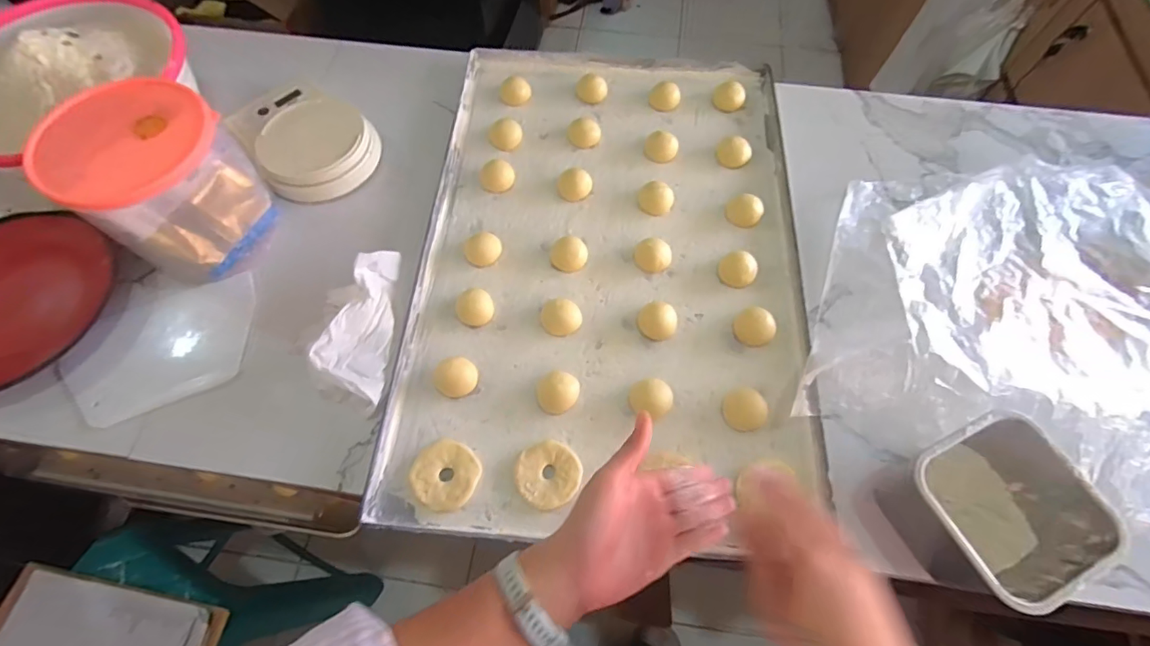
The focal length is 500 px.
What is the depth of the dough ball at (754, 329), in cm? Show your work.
Edge pixels: (732, 326), (776, 326)
Real size ≈ 4.6 cm
Apparent size = 776 − 732 = 44 px
Depth = focal length × real size / apparent size = 500 × 4.6 / 44 = 52.3 cm
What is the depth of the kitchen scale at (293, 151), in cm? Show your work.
Edge pixels: (276, 89), (348, 194)
Real size ≈ 15.6 cm
Apparent size = √((348 − 276)² + (194 − 89)²) = 127 px
Depth = focal length × real size / apparent size = 500 × 15.6 / 127 = 61.4 cm
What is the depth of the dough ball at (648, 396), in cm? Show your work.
Edge pixels: (628, 399), (673, 399)
Real size ≈ 4.5 cm
Apparent size = 673 − 628 = 45 px
Depth = focal length × real size / apparent size = 500 × 4.5 / 45 = 50.0 cm
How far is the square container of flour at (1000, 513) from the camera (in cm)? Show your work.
Edge pixels: (939, 439), (1066, 603)
Real size ≈ 16.7 cm
Apparent size = √((1066 − 939)² + (603 − 439)²) = 207 px
Depth = focal length × real size / apparent size = 500 × 16.7 / 207 = 40.3 cm
